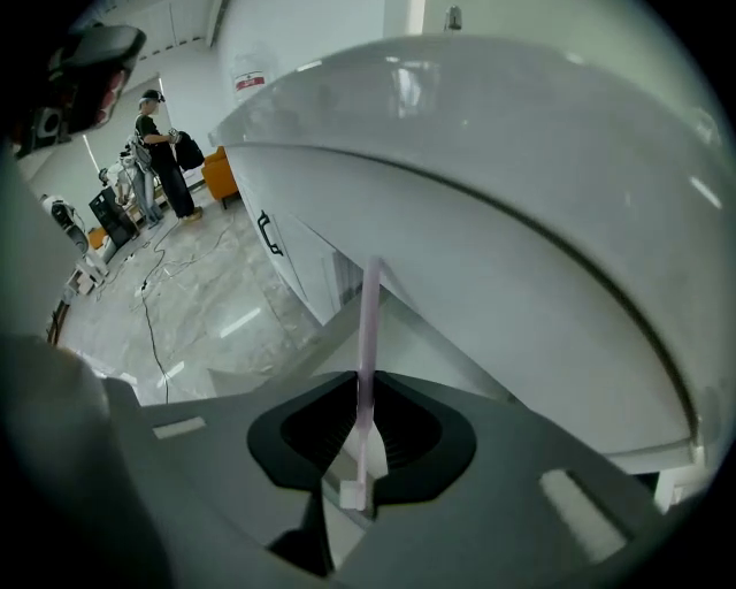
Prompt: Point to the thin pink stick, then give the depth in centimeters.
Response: x=368, y=328, 11.3 centimetres

